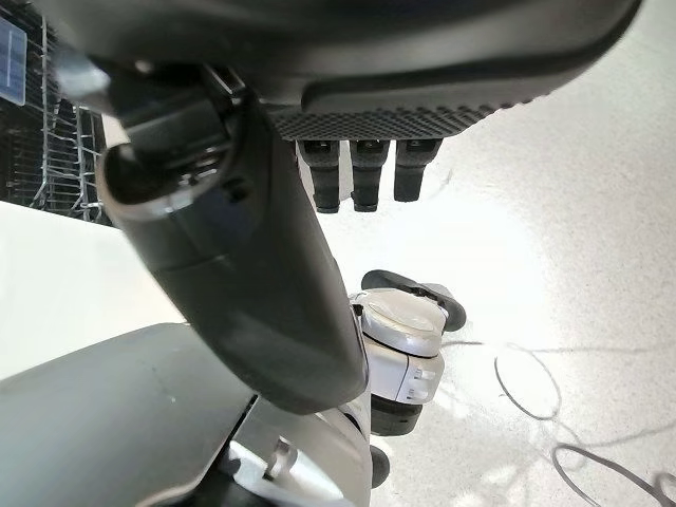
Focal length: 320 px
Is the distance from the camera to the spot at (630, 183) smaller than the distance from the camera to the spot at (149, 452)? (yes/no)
No.
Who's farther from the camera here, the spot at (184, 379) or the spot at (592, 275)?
The spot at (592, 275).
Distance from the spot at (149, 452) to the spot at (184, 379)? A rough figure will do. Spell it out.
Twenty-three millimetres.
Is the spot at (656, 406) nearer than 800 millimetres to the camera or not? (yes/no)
Yes.
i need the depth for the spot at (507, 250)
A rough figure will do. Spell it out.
Six hundred one millimetres.
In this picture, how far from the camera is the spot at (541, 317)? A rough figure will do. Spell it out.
Five hundred seventy-five millimetres.
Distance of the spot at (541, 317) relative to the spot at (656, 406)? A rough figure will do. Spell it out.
Two hundred twenty-five millimetres.
